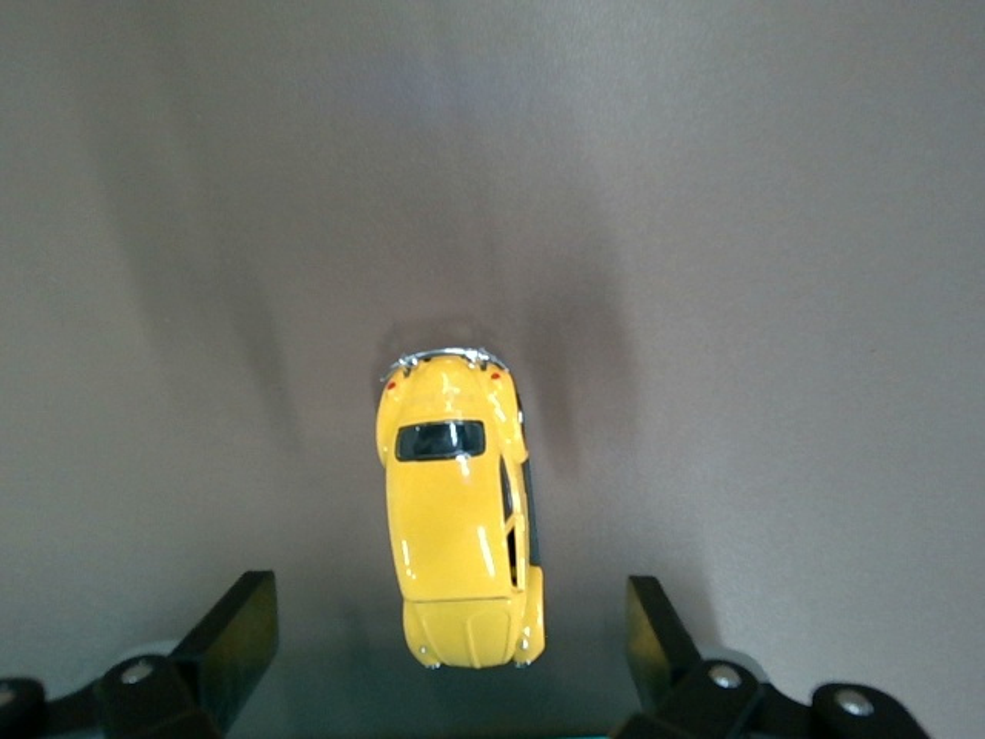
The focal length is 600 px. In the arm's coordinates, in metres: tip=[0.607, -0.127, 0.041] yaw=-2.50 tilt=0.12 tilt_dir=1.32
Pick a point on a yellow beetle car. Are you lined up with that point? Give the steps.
Yellow beetle car: at (450, 419)
Going straight down, the gripper lands at: (457, 588)
Gap right in the image ≈ -0.002 m
Gap up in the image ≈ 0.046 m
Image right, in the arm's axes = (cos(yaw), sin(yaw)) = (cos(-2.50), sin(-2.50)) = (-0.801, -0.598)
Image up, in the arm's axes = (-sin(yaw), cos(yaw)) = (0.598, -0.801)
Move = gap right * image right + gap up * image up = -0.002 * (-0.801, -0.598) + 0.046 * (0.598, -0.801) = (0.029, -0.036) m
Goal = tip + move = (0.607, -0.127) + (0.029, -0.036) = (0.636, -0.163) m
Length of the move = sqrt(0.029^2 + (-0.036)^2) = 0.046 m
Lined up (within 0.02 m)? 0.046 >= 0.02, so no
